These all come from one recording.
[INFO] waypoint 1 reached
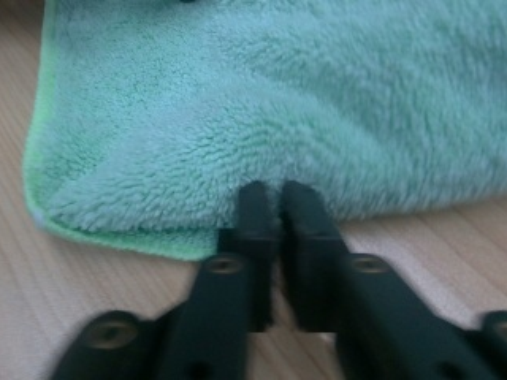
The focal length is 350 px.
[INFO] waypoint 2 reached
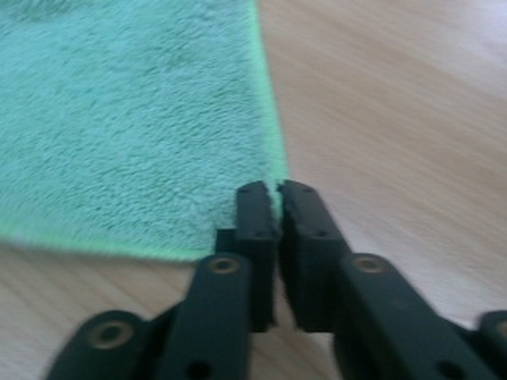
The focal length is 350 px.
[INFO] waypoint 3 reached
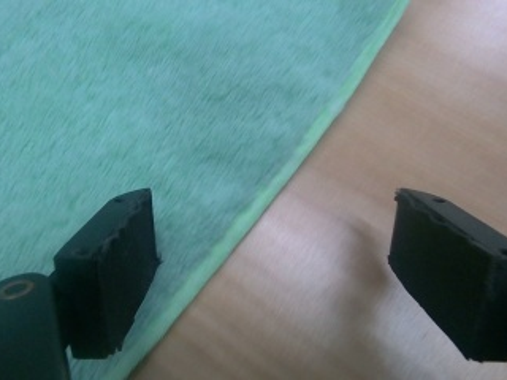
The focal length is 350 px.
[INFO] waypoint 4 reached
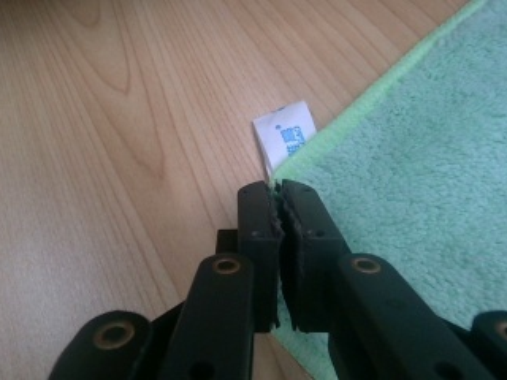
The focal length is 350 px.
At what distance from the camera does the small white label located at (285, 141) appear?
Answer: The small white label located at (285, 141) has a depth from the camera of 108 millimetres.
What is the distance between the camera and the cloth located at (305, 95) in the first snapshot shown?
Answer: The z-distance from the camera to the cloth located at (305, 95) in the first snapshot shown is 102 millimetres.
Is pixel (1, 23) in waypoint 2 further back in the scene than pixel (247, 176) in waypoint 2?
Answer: yes
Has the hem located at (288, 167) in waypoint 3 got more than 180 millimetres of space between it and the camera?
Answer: no
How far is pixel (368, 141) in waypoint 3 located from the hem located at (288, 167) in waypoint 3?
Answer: Taking depth into account, pixel (368, 141) in waypoint 3 and the hem located at (288, 167) in waypoint 3 are 32 millimetres apart.
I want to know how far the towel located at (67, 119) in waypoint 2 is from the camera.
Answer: The towel located at (67, 119) in waypoint 2 has a depth from the camera of 116 millimetres.
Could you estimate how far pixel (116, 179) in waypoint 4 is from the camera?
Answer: Pixel (116, 179) in waypoint 4 sits 121 millimetres from the camera.
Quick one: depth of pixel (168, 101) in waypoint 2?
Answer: Pixel (168, 101) in waypoint 2 has a depth from the camera of 119 millimetres.
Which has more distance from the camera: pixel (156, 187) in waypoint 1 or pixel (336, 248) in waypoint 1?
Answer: Between pixel (156, 187) in waypoint 1 and pixel (336, 248) in waypoint 1, the one that lies farther from the camera is pixel (156, 187) in waypoint 1.
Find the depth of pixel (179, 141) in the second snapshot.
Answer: Pixel (179, 141) in the second snapshot appears at a camera distance of 110 millimetres.
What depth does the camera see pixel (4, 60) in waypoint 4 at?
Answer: From the lens, pixel (4, 60) in waypoint 4 is about 140 millimetres away.
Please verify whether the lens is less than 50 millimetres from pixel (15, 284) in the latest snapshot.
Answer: no
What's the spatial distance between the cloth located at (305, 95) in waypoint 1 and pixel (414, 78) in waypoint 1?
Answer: Pixel (414, 78) in waypoint 1 lies at a distance from the cloth located at (305, 95) in waypoint 1 of about 30 millimetres.
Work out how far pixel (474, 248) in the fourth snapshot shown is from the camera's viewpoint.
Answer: Looking through the camera, pixel (474, 248) in the fourth snapshot shown is about 92 millimetres away.
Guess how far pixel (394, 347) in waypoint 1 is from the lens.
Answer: From the look of it, pixel (394, 347) in waypoint 1 is 50 millimetres from the camera.
